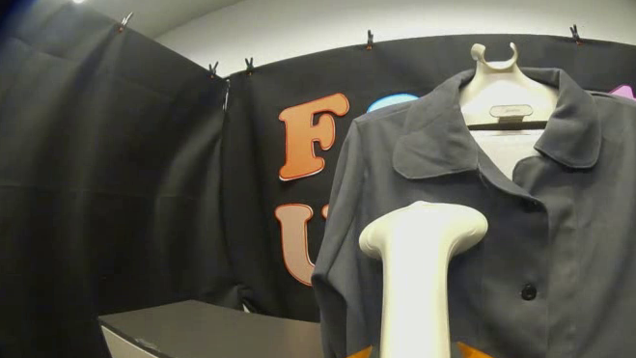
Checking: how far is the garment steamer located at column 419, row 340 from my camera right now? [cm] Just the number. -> 10.1
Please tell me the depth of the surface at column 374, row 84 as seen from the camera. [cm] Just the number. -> 108.1
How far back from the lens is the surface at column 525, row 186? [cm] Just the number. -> 24.9
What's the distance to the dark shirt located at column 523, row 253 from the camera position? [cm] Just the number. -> 23.3
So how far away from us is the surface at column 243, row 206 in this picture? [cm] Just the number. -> 121.7
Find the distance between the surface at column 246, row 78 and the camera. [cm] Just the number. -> 132.5
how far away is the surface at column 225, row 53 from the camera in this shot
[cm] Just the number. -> 164.6
